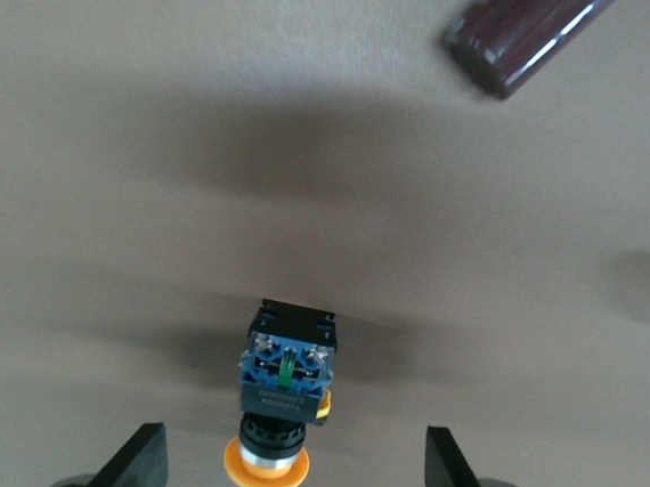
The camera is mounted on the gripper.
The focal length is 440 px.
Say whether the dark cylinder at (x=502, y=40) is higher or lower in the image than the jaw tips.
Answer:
Higher
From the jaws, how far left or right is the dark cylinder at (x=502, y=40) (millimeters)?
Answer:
Right by 63 mm
